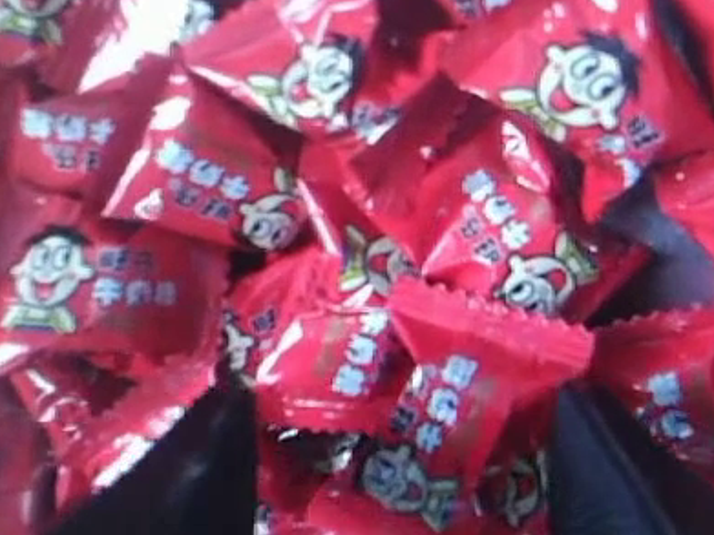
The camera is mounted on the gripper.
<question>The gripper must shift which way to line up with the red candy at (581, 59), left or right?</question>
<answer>Right.</answer>
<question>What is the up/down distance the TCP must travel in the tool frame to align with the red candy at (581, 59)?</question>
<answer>Up 5.0 centimetres.</answer>
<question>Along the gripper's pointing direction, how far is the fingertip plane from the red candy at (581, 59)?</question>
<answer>Approx. 1.1 centimetres.</answer>
